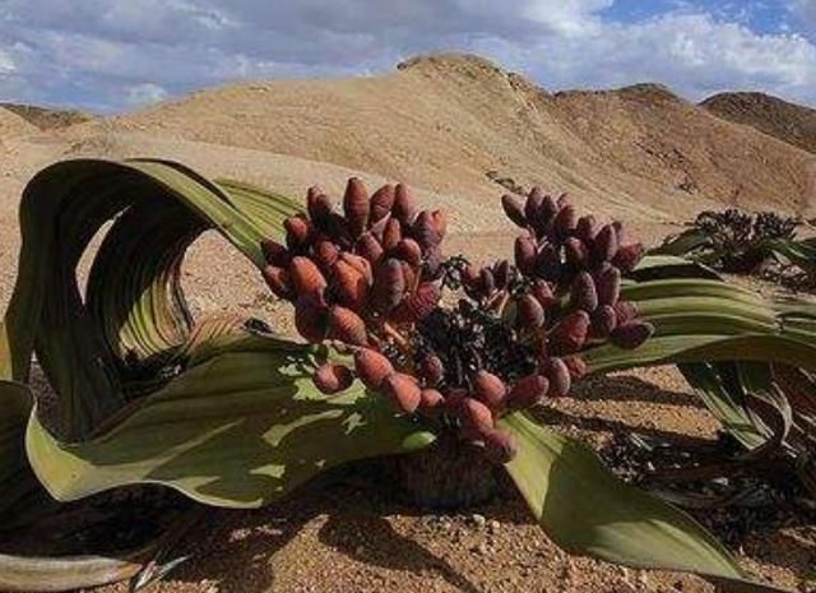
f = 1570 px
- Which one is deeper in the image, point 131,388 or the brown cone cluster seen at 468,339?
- Point 131,388
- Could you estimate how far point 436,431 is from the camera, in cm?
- 159.0 cm
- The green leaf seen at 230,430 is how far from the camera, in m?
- 1.577 m
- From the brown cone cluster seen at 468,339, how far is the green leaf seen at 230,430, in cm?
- 25.7 cm
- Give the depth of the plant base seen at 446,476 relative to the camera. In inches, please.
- 66.2 in
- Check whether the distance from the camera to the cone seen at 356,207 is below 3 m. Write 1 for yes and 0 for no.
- 1
